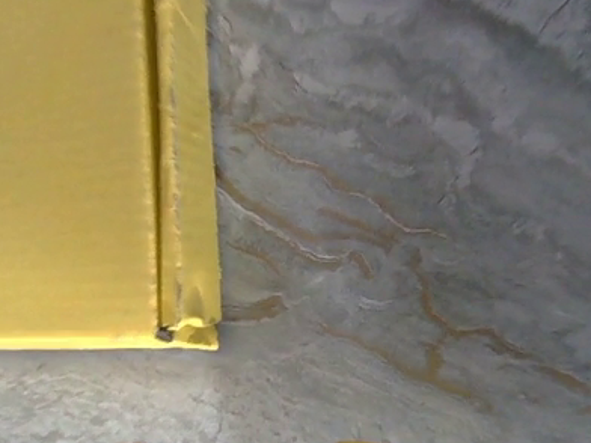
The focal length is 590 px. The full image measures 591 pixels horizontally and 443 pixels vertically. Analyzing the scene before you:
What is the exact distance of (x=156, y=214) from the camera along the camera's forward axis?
0.466 ft

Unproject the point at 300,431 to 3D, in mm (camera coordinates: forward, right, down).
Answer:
(164, 1, 59)

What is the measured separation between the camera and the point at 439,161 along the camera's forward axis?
0.16 metres

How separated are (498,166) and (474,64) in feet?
0.09

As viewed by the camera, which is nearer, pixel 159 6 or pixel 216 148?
pixel 159 6

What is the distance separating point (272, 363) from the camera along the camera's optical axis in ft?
0.55

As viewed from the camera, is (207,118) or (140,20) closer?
(140,20)

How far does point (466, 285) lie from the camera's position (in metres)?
0.15

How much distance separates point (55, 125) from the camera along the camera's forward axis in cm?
14.8

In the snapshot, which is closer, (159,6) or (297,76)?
(159,6)

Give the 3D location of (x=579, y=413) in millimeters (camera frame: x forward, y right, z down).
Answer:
(148, 69, 47)

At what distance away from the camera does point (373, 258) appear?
161 mm

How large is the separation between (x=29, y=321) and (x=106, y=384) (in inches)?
1.64

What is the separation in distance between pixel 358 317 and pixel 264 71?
7.4cm

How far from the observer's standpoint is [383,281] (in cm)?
16.0

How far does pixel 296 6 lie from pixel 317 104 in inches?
1.12

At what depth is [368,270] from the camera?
0.16 meters

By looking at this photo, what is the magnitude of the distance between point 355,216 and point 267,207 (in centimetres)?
2.5

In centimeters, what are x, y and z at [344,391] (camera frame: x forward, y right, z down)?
(16.2, 1.3, 4.7)

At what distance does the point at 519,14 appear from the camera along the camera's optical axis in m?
0.15

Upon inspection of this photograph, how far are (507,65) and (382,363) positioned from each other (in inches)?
3.25
